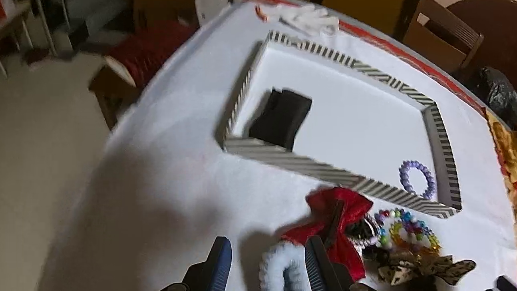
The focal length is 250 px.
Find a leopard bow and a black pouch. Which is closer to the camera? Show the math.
Leopard bow: pixel (425, 268), depth ≈ 23.8 cm
Black pouch: pixel (281, 118), depth ≈ 26.5 cm
Comparison: 23.8 < 26.5
Answer: leopard bow
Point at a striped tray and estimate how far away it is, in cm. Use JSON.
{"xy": [301, 164], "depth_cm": 25.2}
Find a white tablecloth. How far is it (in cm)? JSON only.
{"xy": [173, 200], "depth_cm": 23.0}
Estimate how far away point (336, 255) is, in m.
0.207
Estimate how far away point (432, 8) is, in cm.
63.9
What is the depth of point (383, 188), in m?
0.257
